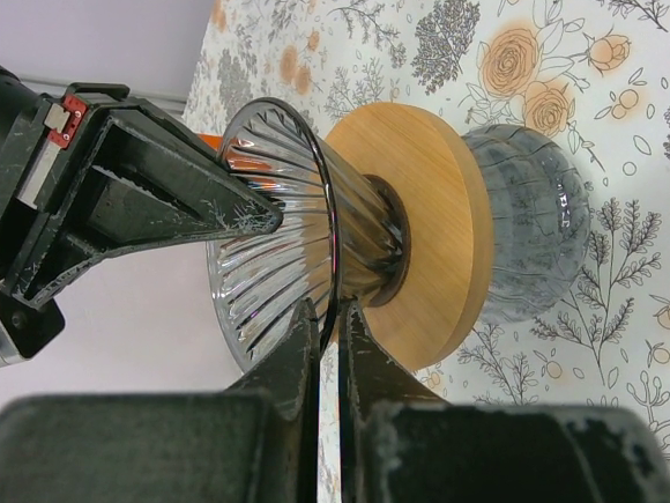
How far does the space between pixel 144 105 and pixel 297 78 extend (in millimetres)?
294

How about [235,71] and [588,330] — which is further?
[235,71]

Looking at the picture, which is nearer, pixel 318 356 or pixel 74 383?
pixel 318 356

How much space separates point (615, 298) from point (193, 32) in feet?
2.540

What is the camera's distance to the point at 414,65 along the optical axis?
327 mm

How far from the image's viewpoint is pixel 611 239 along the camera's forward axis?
8.51 inches

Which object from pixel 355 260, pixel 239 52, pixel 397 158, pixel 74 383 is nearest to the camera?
pixel 355 260

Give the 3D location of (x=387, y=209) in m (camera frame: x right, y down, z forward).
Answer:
(0.020, -0.016, 0.172)

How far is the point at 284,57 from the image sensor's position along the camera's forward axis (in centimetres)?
49.6

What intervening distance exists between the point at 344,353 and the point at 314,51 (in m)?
0.406

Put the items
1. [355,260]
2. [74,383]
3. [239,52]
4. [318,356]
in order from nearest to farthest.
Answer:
[318,356]
[355,260]
[74,383]
[239,52]

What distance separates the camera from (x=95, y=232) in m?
0.200

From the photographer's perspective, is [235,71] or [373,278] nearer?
[373,278]

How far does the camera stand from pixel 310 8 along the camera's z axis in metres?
0.446

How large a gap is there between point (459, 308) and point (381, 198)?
0.169 ft

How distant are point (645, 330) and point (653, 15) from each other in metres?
0.141

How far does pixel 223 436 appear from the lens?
0.105 ft

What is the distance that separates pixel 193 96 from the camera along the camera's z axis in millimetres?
784

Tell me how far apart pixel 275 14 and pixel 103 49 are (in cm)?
39.7

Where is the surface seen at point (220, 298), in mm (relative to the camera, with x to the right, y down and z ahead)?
(-55, 23, 216)

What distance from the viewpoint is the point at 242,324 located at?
0.673ft

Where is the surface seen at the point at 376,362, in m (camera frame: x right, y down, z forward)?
(0.008, 0.023, 0.093)

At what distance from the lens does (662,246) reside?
7.80 inches
